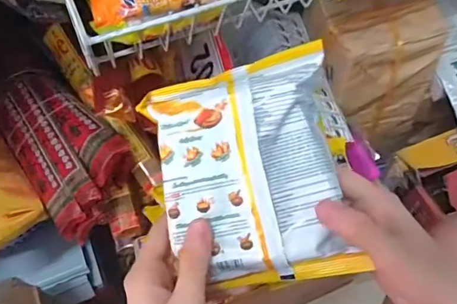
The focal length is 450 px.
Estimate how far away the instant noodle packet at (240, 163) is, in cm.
29.1
